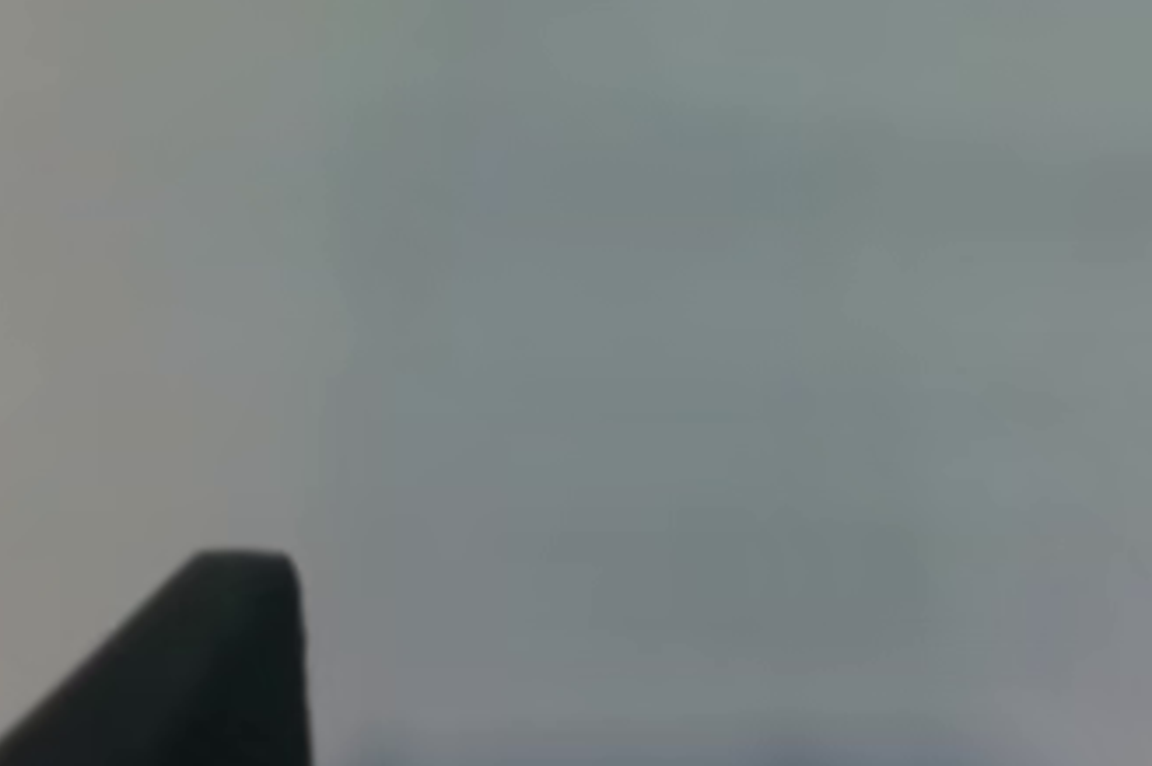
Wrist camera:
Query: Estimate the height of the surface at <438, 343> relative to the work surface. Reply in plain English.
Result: It's 0 mm up.
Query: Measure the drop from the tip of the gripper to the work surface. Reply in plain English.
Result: The drop is 195 mm.
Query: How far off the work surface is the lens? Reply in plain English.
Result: It's 311 mm up.
